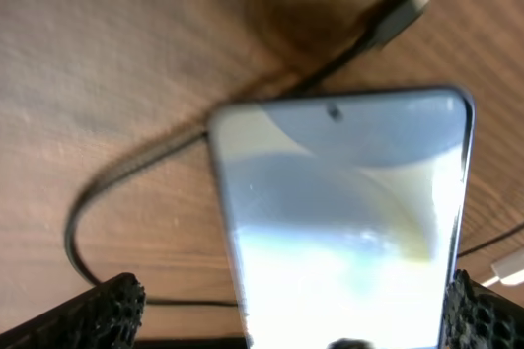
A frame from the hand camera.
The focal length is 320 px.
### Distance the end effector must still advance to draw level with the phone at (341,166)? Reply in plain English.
Along the gripper's pointing direction, the phone at (341,166) lies ahead of the fingertips by 1.6 cm.

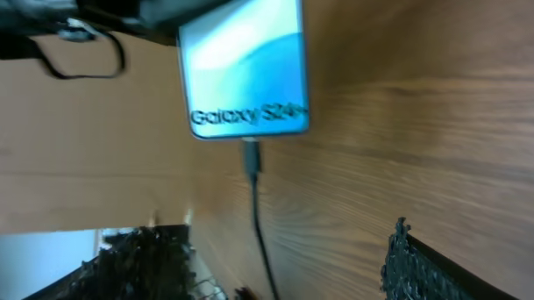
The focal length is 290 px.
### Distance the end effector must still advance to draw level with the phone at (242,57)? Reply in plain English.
Along the gripper's pointing direction, the phone at (242,57) lies ahead of the fingertips by 9.6 cm.

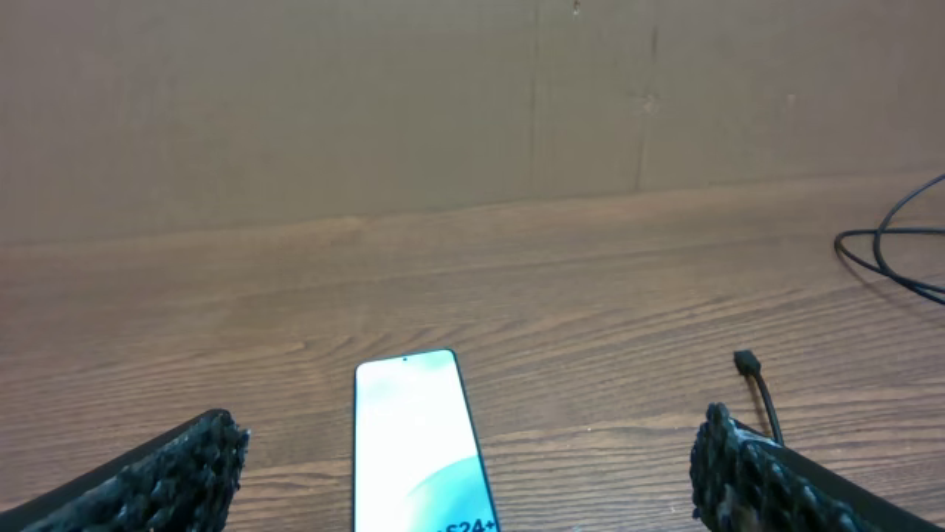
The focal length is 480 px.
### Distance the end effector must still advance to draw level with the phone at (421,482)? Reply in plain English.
Along the gripper's pointing direction, the phone at (421,482) lies ahead of the fingertips by 11.4 cm.

